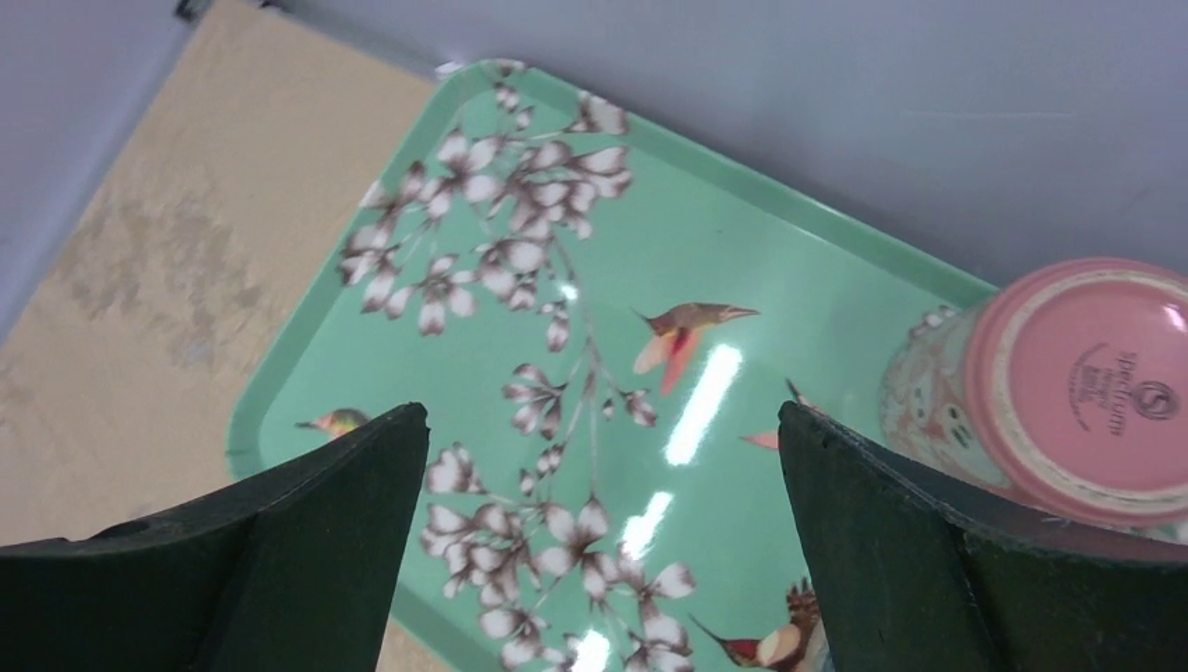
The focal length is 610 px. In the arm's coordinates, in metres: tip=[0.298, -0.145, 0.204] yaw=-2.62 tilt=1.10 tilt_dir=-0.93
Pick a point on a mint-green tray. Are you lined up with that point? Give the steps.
Mint-green tray: at (841, 252)
Going straight down, the gripper lands at: (681, 486)
Offset right in the image ≈ 0.091 m
Offset up in the image ≈ 0.120 m
Image right, in the arm's axes = (cos(yaw), sin(yaw)) = (cos(-2.62), sin(-2.62)) = (-0.867, -0.498)
Image up, in the arm's axes = (-sin(yaw), cos(yaw)) = (0.498, -0.867)
Move = offset right * image right + offset up * image up = 0.091 * (-0.867, -0.498) + 0.120 * (0.498, -0.867) = (-0.019, -0.149) m
Goal = tip + move = (0.298, -0.145) + (-0.019, -0.149) = (0.279, -0.294) m
Length of the move = sqrt((-0.019)^2 + (-0.149)^2) = 0.150 m
Lined up (within 0.02 m)? 0.150 >= 0.02, so no
